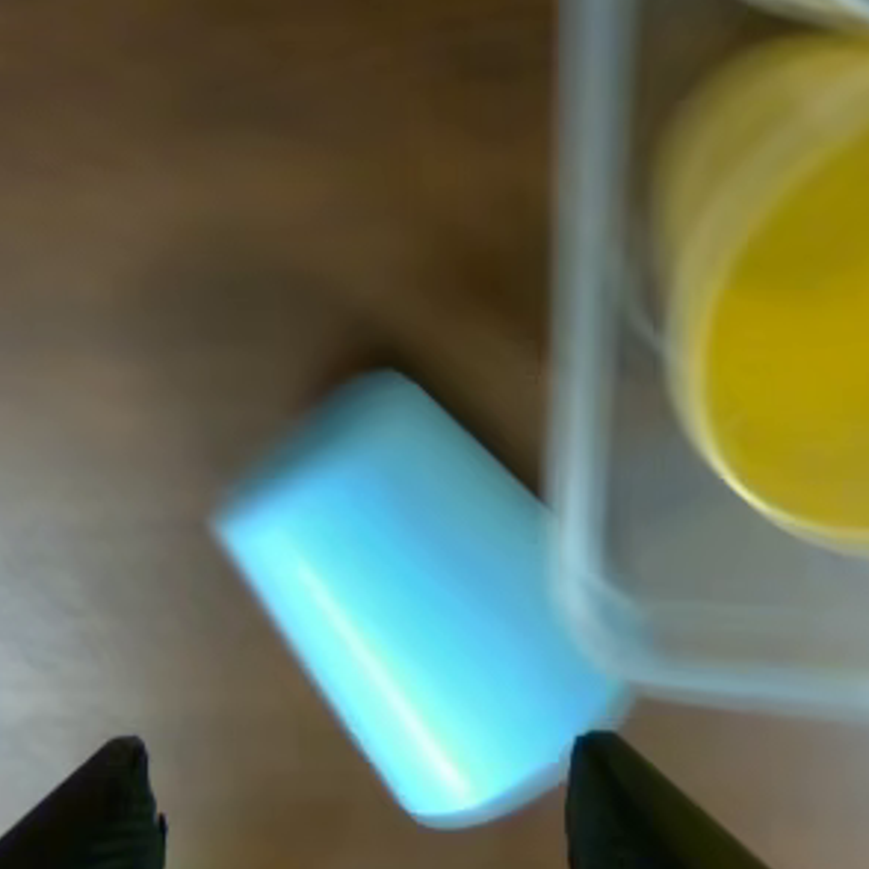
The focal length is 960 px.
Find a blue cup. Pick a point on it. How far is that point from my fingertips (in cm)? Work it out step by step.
Where the fingertips would meet: at (364, 786), depth ≈ 9.5 cm
Blue cup: at (379, 527), depth ≈ 20.1 cm
Forward = object depth − fingertip depth = 20.1 − 9.5 = 10.6 cm
Right of the fingertips ≈ 0.2 cm
Down from the fingertips ≈ -1.7 cm
Distance = √(forward² + right² + down²) = √(10.6² + 0.2² + (-1.7)²) = 10.7 cm
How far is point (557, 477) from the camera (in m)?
0.25
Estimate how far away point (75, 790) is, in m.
0.08
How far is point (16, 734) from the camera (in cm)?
31.6
